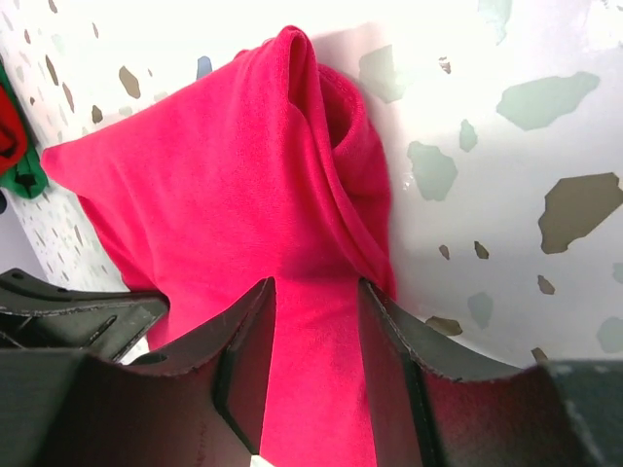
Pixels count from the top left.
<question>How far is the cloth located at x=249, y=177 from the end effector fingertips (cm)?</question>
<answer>4.8 centimeters.</answer>
